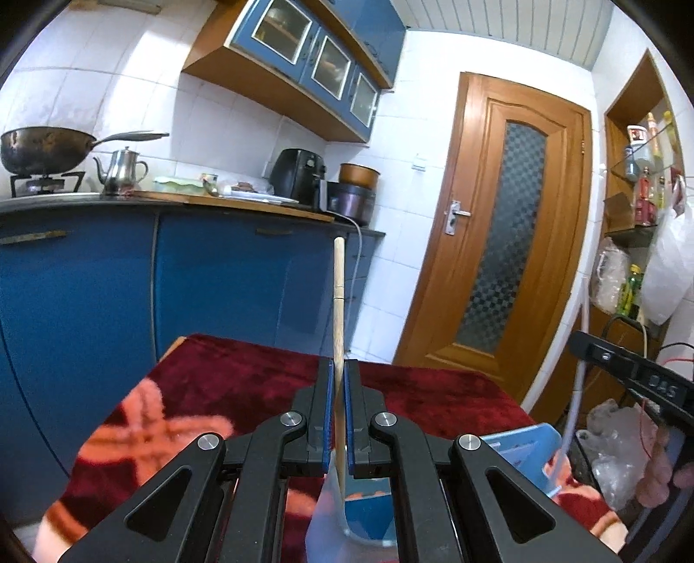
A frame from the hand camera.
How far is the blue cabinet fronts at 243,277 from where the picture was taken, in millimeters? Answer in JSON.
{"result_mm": 714}
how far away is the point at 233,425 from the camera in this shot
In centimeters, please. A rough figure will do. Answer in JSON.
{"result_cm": 23}
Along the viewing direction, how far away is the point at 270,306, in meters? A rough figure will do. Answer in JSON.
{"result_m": 0.87}
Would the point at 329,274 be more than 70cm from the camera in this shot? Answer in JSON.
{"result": true}
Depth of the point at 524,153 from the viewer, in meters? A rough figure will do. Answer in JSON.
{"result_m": 1.01}
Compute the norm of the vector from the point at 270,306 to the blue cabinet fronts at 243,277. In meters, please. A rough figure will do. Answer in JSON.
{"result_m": 0.18}
